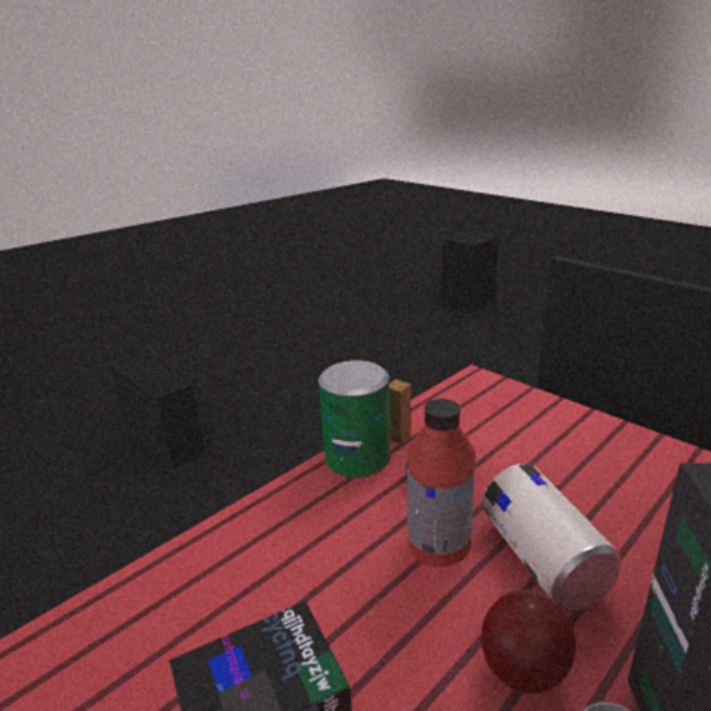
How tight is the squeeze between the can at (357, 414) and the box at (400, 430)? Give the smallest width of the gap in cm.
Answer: 1.4
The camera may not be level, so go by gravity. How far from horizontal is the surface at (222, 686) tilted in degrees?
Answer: 0
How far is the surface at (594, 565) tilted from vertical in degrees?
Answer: 0
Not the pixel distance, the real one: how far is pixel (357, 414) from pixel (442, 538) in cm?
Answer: 15.6
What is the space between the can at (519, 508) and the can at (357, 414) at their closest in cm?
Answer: 13.1
